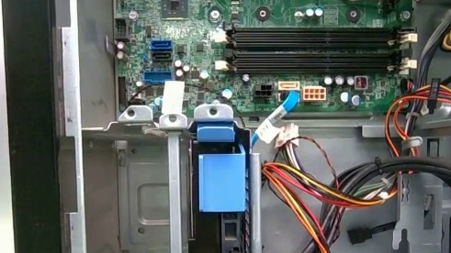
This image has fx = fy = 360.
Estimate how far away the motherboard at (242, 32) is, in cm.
28.8
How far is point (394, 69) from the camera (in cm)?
29.9
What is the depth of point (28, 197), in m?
0.145
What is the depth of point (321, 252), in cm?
25.5
